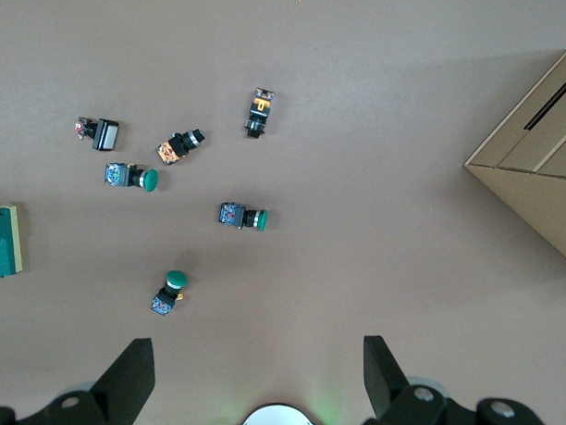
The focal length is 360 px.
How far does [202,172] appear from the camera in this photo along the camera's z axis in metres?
0.61

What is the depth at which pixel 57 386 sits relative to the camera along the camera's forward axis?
0.70 metres

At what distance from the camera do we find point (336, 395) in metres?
0.71

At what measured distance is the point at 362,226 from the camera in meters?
0.64

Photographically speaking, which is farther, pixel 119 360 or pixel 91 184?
pixel 91 184

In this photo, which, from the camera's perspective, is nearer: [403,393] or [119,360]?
[403,393]

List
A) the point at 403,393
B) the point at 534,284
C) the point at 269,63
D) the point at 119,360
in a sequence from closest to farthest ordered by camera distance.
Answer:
the point at 403,393, the point at 119,360, the point at 269,63, the point at 534,284

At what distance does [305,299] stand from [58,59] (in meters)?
0.58

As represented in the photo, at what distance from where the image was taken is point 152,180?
0.59 m

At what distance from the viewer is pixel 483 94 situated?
0.59m

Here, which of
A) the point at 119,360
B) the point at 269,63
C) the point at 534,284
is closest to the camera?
the point at 119,360

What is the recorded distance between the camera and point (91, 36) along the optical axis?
1.868 feet

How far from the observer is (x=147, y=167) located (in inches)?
24.10

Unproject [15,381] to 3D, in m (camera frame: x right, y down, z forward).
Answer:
(-0.527, 0.334, 0.698)

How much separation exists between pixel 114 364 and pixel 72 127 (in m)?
0.59

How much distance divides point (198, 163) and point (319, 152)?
20.7 cm

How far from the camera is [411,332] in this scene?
678mm

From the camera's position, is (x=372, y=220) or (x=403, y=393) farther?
(x=372, y=220)

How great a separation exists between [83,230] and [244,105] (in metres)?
0.36

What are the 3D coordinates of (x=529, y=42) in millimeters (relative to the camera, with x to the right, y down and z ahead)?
(397, -274, 572)

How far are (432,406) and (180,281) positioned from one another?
58.0 centimetres

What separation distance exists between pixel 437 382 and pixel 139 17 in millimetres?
849

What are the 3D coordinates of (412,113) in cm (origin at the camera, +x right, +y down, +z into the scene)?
(21.5, -16.5, 59.5)
